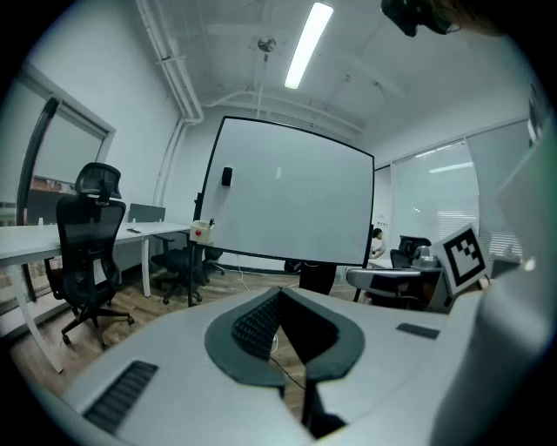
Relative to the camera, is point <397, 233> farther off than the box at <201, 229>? Yes
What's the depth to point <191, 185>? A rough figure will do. 2.1 meters
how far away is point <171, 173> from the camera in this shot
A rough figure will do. 2.0 meters
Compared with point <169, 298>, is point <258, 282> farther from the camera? Yes
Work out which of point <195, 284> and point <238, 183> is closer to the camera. Point <238, 183>
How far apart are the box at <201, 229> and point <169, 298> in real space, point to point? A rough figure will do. 1.3 meters
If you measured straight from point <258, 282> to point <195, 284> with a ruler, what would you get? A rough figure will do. 1.0 meters
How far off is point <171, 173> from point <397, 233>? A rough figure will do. 4.1 meters
